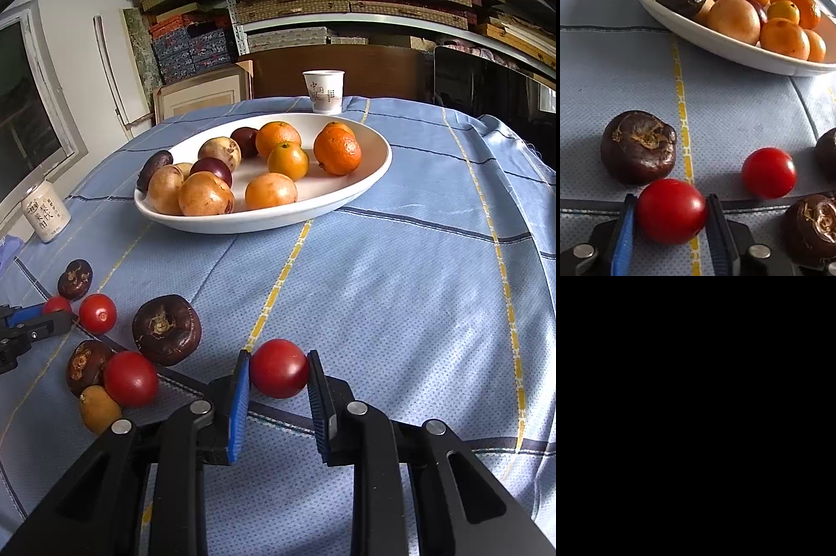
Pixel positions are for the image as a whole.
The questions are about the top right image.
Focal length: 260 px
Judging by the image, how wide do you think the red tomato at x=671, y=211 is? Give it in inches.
1.2
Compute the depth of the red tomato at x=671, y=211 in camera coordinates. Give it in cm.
10.5
